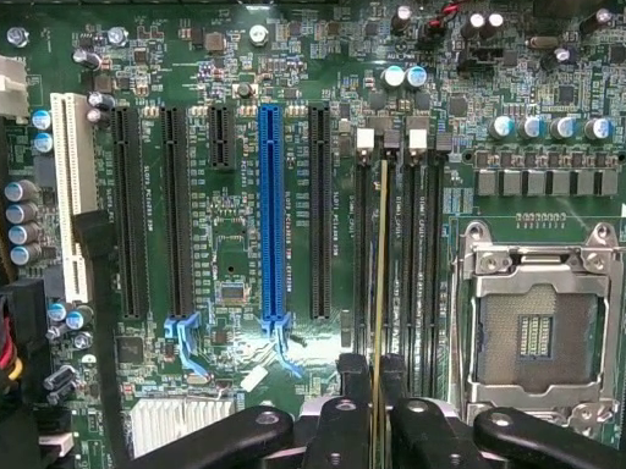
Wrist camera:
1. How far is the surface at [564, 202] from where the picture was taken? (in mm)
about 204 millimetres
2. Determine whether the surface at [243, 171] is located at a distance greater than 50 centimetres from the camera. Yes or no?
no
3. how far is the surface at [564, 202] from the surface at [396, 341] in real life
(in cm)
about 9.6 centimetres
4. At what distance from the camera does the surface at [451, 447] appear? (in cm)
about 8.8 centimetres
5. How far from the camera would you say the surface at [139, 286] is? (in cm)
about 21.4 centimetres
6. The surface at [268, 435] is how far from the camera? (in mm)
about 96 millimetres
